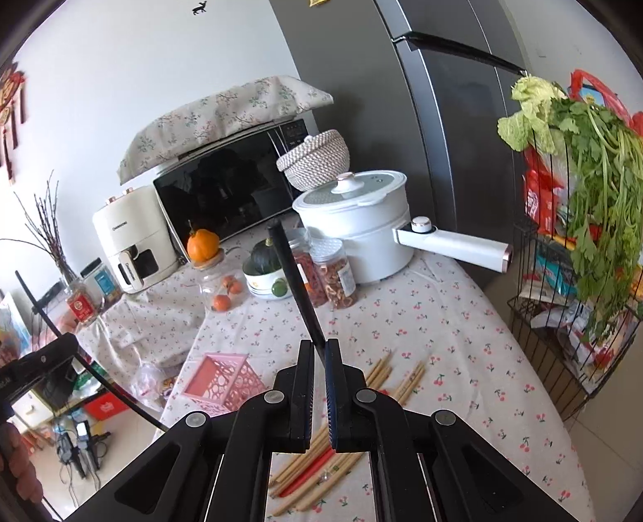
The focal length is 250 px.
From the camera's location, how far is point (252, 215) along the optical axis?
27.03 inches

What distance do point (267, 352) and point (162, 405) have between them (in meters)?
0.65

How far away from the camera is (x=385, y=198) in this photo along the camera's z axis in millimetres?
400

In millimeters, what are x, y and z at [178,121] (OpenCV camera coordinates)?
(-353, -357, 493)

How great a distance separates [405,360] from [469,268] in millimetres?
509

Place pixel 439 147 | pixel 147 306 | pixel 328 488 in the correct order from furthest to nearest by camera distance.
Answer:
pixel 147 306 > pixel 439 147 > pixel 328 488

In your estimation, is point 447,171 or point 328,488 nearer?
point 328,488

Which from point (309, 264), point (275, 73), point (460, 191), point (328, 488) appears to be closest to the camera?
point (328, 488)

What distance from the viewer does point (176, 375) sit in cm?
67.3

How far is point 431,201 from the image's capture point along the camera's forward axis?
0.63 meters

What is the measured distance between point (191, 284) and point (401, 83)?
0.80 meters

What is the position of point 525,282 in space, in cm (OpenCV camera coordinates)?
(42.3, 3.5, 40.4)

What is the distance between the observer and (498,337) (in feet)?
0.95

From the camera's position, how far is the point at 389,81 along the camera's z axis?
522mm

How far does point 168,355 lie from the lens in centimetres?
64.9

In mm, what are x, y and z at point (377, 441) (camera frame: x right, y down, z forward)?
(16, 50, 57)

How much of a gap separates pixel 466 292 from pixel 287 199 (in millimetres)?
528

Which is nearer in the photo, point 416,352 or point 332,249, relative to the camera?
point 416,352

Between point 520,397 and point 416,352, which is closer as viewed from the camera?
point 520,397

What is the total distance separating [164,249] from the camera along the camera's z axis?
2.183ft

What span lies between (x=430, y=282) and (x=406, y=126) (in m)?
0.41

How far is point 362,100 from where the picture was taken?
64.7 centimetres

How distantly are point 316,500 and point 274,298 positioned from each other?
16.13 inches
